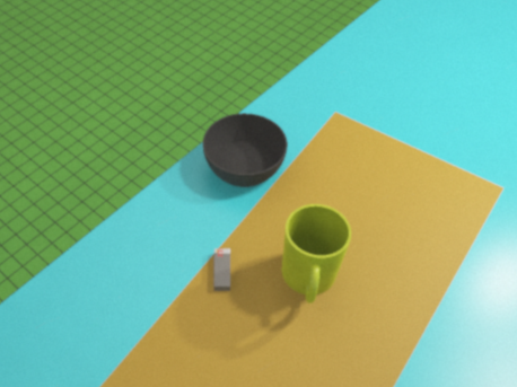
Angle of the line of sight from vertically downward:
39 degrees
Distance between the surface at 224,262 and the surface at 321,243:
0.127 m
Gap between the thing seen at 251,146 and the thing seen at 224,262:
0.102 m
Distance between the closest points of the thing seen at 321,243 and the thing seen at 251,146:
0.103 m
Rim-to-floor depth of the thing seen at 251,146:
0.043 m
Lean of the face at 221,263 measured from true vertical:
90 degrees
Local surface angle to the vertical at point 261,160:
90 degrees
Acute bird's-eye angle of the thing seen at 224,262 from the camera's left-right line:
88 degrees
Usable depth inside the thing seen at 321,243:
0.091 m
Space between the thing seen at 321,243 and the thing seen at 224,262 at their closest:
0.066 m
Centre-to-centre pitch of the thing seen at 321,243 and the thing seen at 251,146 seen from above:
0.200 m
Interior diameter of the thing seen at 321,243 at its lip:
0.070 m
